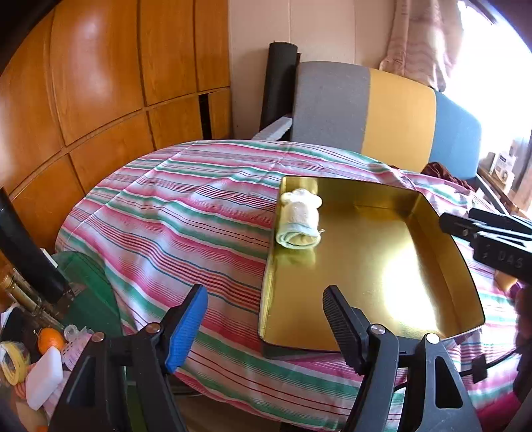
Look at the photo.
Find a striped cloth. Give the pixel, then the depth in metres. <173, 219>, 0.321 m
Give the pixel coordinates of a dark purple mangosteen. Not in the image
